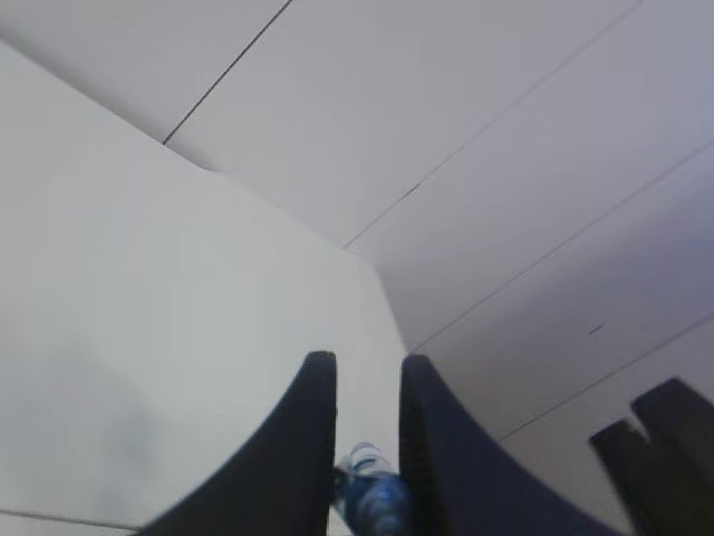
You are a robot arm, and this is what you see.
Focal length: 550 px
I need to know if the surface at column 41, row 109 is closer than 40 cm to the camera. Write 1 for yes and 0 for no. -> 0
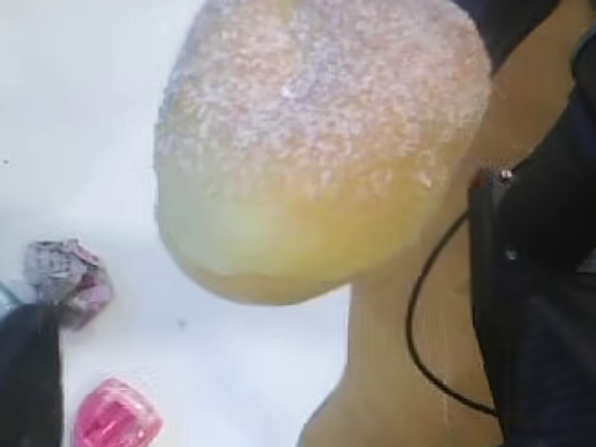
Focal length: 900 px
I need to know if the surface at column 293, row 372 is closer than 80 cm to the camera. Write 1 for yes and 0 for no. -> 1
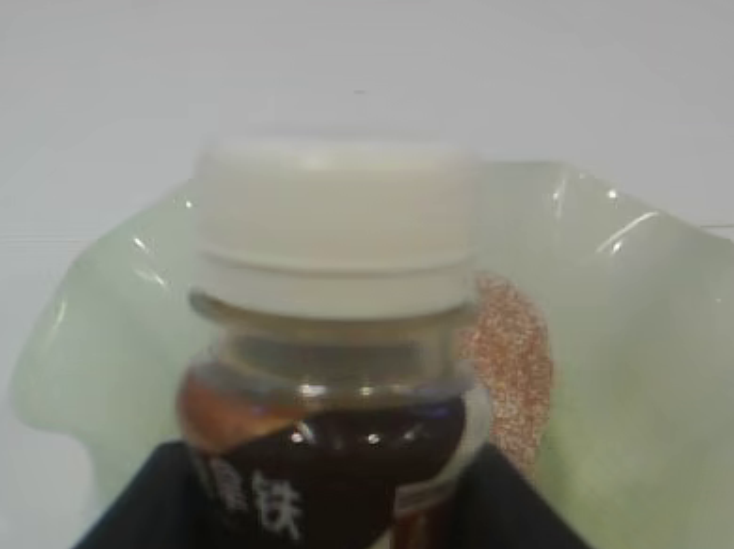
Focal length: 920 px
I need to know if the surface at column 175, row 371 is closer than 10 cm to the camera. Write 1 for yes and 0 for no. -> 0
